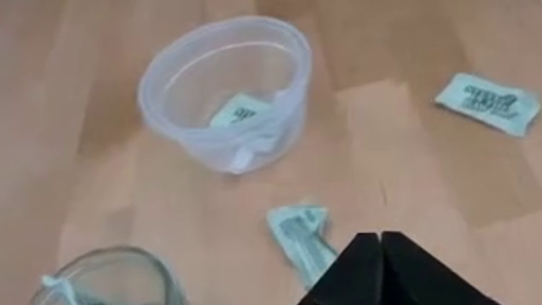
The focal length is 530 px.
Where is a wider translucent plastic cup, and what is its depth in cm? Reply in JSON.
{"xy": [242, 56], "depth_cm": 35.6}
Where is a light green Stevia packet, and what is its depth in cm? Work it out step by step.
Pixel: (501, 105)
Endpoints: (449, 83), (532, 118)
Apparent span = sqrt((532 - 449)^2 + (118 - 83)^2) = 90 px
Actual span: about 5.7 cm
Distance from the camera = focal length * actual span / apparent span = 530 * 5.7 / 90 = 33.6 cm
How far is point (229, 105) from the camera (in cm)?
36.6
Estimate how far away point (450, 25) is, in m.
0.387
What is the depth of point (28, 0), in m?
0.536
